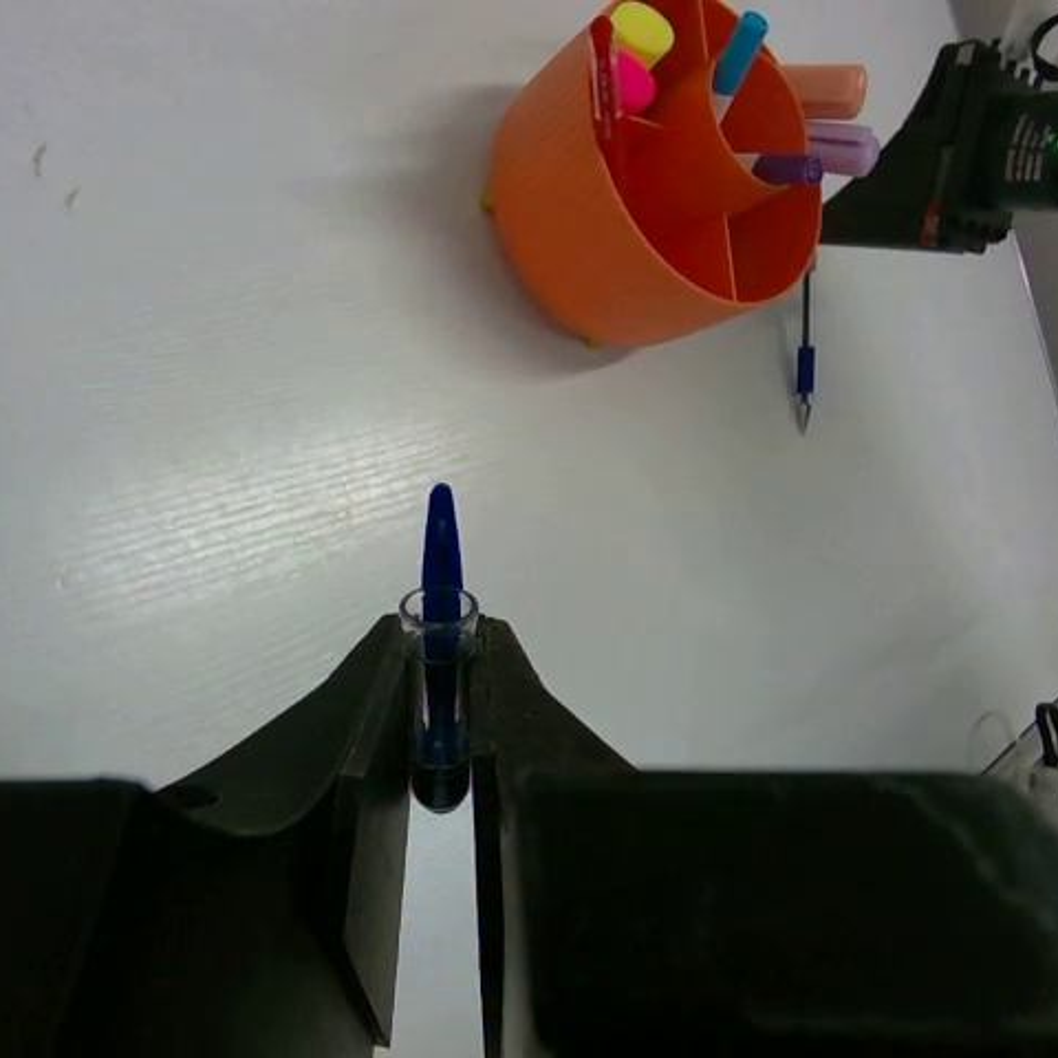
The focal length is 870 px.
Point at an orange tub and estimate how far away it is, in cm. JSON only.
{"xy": [642, 263], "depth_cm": 36.1}
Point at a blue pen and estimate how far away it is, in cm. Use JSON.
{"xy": [746, 42], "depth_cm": 34.0}
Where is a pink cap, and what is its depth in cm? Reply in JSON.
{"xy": [638, 87], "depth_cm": 34.1}
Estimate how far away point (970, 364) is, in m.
0.671
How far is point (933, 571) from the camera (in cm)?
60.8
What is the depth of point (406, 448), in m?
0.389
